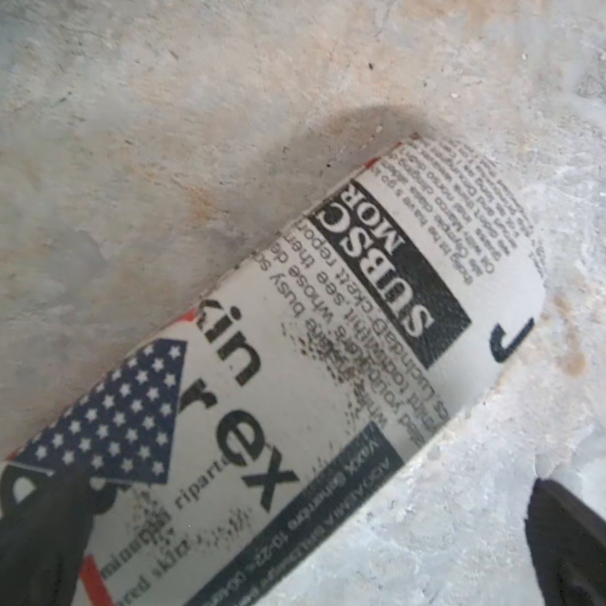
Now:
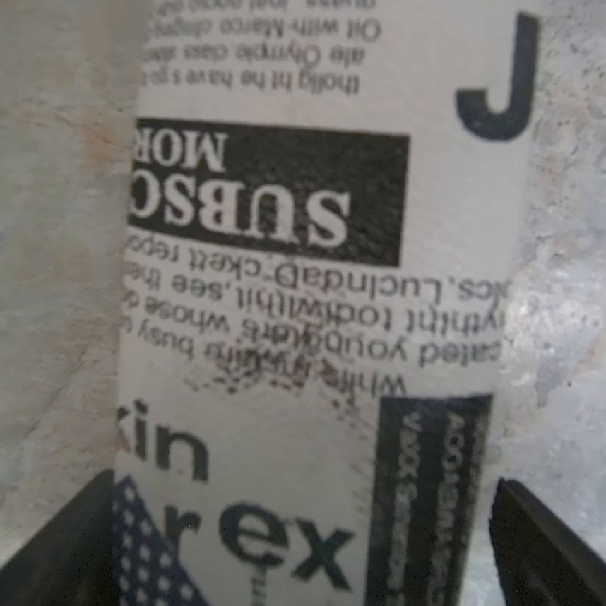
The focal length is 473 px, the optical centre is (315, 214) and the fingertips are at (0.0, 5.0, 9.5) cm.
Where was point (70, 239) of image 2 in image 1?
[162, 272]
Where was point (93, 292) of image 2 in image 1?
[172, 314]
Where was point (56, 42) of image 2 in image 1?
[183, 128]
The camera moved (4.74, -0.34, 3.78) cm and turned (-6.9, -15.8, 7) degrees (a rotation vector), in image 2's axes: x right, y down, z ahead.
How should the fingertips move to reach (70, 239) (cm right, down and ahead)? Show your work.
Same point in image 1: (162, 272)
Lens distortion: small
Without the rotation = (162, 272) rotated by (6.9, 15.8, -7) degrees = (302, 223)
Shift in x = 302 - 70 = 232 px
Pixels from centre = 302 - 315 = -13 px
Depth = (focal length * move right - pixels from centre * move ahead) / shift = (473 * 4.74 - (-13) * 3.78) / 232 = (2242.02 - (-49.14)) / 232 = 2291.16 / 232 = 9.9 cm
Right of the camera = (x - centre x) * depth / focal length = (70 - 315) * 9.9 / 473 = -5.1 cm
Down from the camera = (y - centre y) * depth / focal length = (239 - 214) * 9.9 / 473 = 0.5 cm
Offset = (right, down, depth) - fingertips = (-5.1, 0.5, 9.9) - (0.0, 5.0, 9.5) = (-5.1, -4.5, 0.4) cm
Between the fingers? no
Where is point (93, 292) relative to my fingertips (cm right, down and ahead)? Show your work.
Same point in image 1: (172, 314)
Lens distortion: small
Without the rotation = (172, 314) rotated by (6.9, 15.8, -7) degrees = (317, 261)
Shift in x = 317 - 93 = 224 px
Pixels from centre = 317 - 315 = 2 px
Depth = (focal length * move right - pixels from centre * move ahead) / shift = (473 * 4.74 - 2 * 3.78) / 224 = (2242.02 - 7.56) / 224 = 2234.46 / 224 = 10.0 cm
Right of the camera = (x - centre x) * depth / focal length = (93 - 315) * 10.0 / 473 = -4.7 cm
Down from the camera = (y - centre y) * depth / focal length = (292 - 214) * 10.0 / 473 = 1.6 cm
Offset = (right, down, depth) - fingertips = (-4.7, 1.6, 10.0) - (0.0, 5.0, 9.5) = (-4.7, -3.4, 0.5) cm
Between the fingers? no
